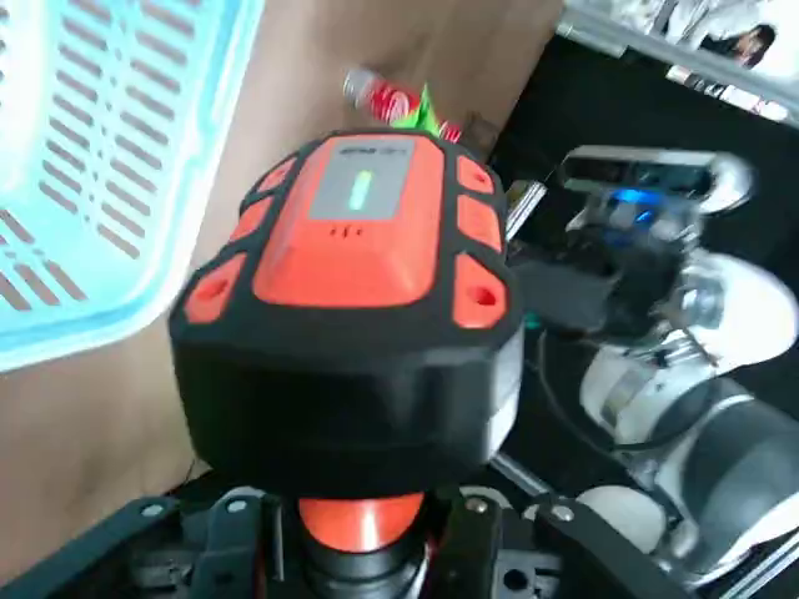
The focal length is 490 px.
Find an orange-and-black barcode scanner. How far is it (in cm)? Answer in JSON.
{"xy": [347, 336], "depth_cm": 7.2}
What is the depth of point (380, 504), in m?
0.098
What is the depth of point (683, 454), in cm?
33.8
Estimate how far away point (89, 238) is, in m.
0.395
